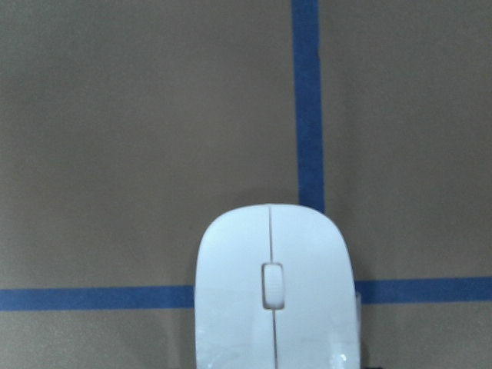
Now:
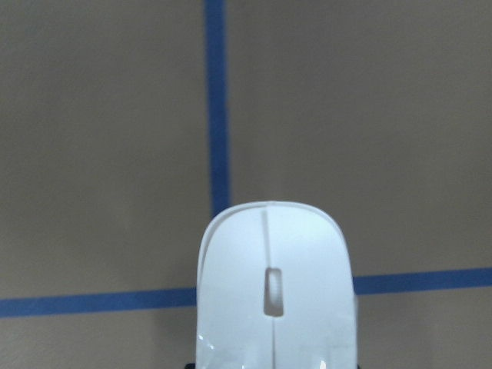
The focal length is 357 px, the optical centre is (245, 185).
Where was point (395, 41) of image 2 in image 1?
out of view
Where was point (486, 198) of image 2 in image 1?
out of view
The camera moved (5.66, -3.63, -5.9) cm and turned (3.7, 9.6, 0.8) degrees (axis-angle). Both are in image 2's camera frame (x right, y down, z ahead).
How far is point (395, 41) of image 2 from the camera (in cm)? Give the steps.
Match in image 1: out of view, so can't triangulate
Depth ≈ 19.7 cm
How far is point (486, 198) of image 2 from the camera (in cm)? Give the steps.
Match in image 1: out of view, so can't triangulate
Depth ≈ 20.0 cm
